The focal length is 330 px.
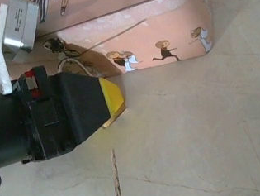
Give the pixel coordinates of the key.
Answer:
(118, 189)

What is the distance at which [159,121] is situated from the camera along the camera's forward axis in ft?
0.959

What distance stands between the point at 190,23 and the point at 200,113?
0.075m

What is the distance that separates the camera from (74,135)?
10.05 inches

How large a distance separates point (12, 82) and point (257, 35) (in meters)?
0.206

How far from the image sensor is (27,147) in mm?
240

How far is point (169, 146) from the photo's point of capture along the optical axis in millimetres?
277

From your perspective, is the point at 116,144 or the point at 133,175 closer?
the point at 133,175

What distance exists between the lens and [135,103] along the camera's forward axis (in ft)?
1.029

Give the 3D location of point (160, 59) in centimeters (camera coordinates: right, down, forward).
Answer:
(2.8, -3.5, 30.4)

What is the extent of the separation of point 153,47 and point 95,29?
0.054 metres

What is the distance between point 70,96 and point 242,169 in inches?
5.64

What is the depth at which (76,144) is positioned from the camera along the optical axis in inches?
10.12

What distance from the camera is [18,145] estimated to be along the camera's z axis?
0.770 ft

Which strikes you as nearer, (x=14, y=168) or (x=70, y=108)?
(x=70, y=108)

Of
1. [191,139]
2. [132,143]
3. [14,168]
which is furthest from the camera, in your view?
[14,168]

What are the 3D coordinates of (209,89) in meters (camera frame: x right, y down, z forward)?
(0.069, -0.008, 0.282)

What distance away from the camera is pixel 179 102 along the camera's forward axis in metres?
0.291
